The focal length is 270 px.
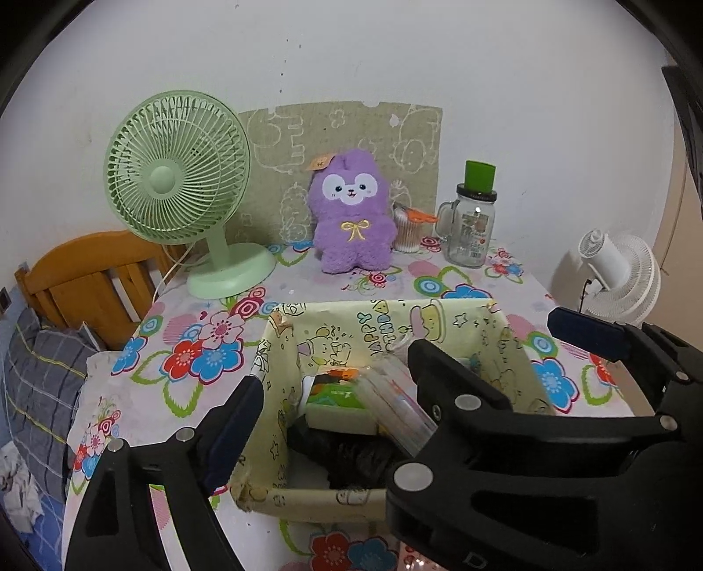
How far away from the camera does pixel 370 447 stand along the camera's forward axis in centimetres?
17.5

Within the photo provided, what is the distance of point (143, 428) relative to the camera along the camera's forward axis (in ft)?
0.68

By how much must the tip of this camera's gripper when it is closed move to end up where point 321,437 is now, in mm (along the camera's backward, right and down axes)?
(-52, -24, 61)

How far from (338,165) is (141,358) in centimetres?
43.8

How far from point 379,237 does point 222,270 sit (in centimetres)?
26.9

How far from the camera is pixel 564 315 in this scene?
0.12 m

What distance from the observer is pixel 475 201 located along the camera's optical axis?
0.38 meters

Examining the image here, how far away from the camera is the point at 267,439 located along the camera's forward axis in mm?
153

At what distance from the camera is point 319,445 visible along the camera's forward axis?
179 mm

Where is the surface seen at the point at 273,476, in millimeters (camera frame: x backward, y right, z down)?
(-145, -53, 110)

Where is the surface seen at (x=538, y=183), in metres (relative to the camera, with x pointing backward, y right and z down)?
(-0.488, 0.440, -0.296)

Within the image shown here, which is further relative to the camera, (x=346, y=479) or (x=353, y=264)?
(x=353, y=264)

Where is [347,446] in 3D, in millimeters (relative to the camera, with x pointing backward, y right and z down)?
(-178, -5, 101)

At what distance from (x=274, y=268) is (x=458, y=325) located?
34.1 centimetres

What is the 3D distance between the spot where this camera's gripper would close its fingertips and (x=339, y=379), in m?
0.09

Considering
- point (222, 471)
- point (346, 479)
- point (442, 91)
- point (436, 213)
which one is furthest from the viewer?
point (436, 213)

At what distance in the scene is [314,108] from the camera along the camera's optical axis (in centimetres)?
38.7

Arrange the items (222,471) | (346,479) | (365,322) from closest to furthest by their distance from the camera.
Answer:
(222,471) → (346,479) → (365,322)

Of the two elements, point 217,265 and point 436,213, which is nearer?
point 217,265

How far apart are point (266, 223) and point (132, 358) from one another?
364mm

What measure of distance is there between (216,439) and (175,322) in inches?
14.21

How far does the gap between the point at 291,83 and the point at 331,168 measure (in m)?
0.19

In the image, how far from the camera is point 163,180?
230 mm

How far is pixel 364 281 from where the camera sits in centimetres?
41.9

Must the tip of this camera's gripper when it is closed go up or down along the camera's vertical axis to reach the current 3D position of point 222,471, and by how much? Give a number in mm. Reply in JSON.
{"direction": "down", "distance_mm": 18}

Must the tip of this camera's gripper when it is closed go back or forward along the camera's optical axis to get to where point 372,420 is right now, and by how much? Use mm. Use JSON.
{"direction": "forward", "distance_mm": 49}

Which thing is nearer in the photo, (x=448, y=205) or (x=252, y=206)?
(x=448, y=205)
